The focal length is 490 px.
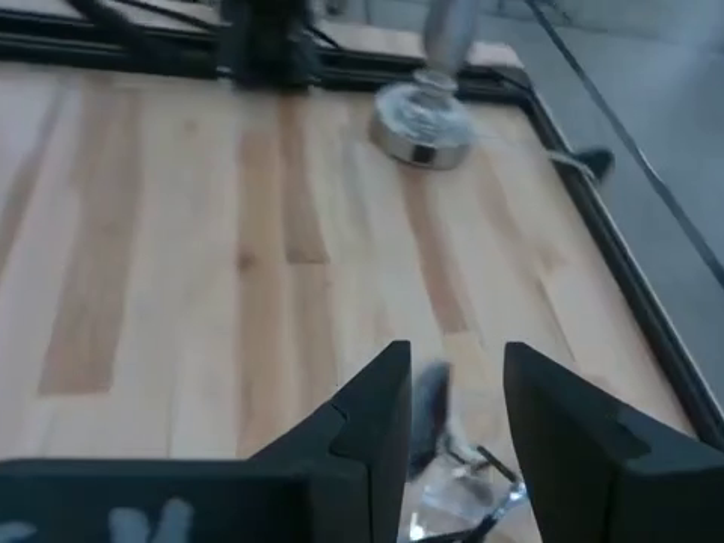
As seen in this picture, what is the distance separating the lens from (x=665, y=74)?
2.76 metres

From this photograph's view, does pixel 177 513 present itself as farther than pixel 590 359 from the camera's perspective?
No

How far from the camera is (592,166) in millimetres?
612

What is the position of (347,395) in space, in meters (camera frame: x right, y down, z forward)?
(-0.002, 0.020, 0.078)

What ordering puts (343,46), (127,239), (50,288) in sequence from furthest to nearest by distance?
(343,46)
(127,239)
(50,288)

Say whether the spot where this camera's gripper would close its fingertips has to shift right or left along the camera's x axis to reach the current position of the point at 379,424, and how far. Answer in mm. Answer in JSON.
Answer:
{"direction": "left", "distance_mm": 19}

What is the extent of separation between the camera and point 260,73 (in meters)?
0.62

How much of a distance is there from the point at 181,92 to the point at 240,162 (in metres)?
0.13

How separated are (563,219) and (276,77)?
1.287 feet

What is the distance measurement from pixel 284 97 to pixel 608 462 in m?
0.62

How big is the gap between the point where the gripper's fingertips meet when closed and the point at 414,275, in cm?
37.4

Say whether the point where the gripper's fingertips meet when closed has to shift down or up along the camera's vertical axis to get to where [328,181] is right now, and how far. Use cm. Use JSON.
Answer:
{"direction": "up", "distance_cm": 11.7}

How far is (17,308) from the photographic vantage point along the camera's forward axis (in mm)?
400

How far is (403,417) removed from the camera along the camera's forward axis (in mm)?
86

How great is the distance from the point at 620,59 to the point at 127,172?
311.7cm

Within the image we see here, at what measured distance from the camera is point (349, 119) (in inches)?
24.09

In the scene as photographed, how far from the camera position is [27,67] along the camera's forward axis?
572 mm

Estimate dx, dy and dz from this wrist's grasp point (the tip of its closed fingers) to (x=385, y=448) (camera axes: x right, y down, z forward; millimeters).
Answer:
(-19, 5, -41)

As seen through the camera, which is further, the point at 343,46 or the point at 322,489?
the point at 343,46

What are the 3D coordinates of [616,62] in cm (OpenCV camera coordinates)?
(149.8, -123.4, 274.2)

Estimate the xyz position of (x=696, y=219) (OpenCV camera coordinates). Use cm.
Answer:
(146.3, -22.9, 199.9)

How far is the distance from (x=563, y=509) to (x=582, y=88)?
9.534ft

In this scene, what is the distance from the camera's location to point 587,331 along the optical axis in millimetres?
465

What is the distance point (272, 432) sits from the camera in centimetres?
36.4

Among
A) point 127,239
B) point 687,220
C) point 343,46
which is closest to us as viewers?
point 127,239

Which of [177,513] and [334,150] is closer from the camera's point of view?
[177,513]

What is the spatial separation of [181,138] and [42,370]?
0.905ft
